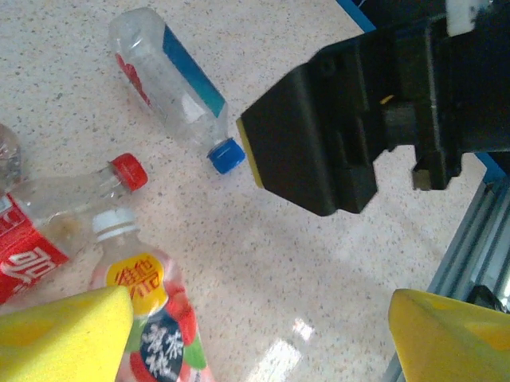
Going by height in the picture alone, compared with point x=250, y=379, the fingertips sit higher.
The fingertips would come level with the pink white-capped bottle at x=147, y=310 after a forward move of 7.3 cm.
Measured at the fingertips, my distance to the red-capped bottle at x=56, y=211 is 17.6 cm.
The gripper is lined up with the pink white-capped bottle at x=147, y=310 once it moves 7.1 cm to the left and 8.6 cm down.
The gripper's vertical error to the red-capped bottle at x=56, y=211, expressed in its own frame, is 3.3 cm down.
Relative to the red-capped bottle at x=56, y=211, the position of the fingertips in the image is lower.
